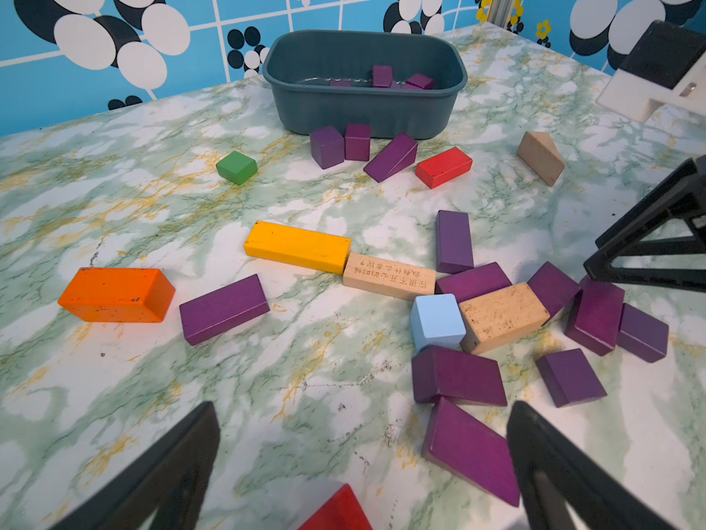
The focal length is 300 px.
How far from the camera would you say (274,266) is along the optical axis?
268mm

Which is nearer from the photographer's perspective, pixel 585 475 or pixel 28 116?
pixel 585 475

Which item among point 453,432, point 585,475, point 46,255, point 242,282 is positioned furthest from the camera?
point 46,255

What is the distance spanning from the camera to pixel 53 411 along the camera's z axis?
202 millimetres

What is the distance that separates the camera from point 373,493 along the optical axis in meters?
0.180

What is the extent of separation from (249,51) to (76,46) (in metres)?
0.211

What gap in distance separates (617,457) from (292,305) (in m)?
0.239

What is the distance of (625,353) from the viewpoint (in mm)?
228

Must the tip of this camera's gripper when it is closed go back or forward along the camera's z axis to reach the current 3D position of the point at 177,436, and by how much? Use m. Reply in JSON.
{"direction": "back", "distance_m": 0.018}

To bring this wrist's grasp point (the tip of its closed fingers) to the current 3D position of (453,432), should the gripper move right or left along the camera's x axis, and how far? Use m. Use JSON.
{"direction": "right", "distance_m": 0.058}

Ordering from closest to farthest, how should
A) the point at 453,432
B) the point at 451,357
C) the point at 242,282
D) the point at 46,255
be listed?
the point at 453,432 → the point at 451,357 → the point at 242,282 → the point at 46,255

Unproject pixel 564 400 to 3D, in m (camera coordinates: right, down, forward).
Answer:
(0.140, 0.084, 0.200)

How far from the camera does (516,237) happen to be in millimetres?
291

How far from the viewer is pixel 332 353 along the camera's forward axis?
8.87 inches

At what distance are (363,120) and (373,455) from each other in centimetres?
31.7

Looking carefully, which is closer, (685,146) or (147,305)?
(147,305)

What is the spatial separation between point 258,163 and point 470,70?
40.7 cm

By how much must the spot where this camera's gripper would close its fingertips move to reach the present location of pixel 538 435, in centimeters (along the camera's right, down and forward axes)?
(4.8, -0.2, -1.7)

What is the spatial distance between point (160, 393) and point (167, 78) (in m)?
0.420

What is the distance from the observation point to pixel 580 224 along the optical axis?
0.301 m

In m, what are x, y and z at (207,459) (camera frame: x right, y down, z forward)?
(-0.045, 0.056, 0.095)

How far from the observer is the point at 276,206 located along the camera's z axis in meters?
0.309

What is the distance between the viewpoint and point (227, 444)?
0.193 metres

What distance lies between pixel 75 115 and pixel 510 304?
0.561 m

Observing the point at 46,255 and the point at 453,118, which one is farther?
the point at 453,118

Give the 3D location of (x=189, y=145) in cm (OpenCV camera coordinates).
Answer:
(-20.2, -13.9, 36.1)

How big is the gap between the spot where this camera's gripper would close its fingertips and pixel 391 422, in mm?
117
